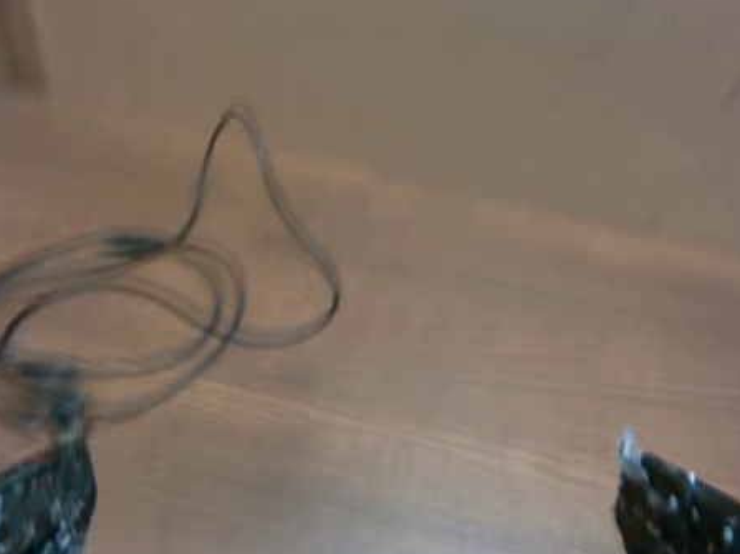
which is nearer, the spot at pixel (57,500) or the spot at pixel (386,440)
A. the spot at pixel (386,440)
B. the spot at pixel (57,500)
B. the spot at pixel (57,500)
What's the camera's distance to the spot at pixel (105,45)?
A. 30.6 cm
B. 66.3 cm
B. 66.3 cm
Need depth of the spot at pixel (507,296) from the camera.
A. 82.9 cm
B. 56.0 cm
B. 56.0 cm
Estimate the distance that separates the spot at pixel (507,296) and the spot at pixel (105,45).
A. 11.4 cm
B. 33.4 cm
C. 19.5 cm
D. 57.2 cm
D. 57.2 cm
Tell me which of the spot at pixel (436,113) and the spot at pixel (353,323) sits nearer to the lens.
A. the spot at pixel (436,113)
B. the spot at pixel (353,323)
B. the spot at pixel (353,323)
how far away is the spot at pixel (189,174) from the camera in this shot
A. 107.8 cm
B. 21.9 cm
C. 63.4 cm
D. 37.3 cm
C. 63.4 cm
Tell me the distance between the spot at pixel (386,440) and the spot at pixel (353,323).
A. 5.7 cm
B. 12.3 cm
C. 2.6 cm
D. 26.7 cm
B. 12.3 cm
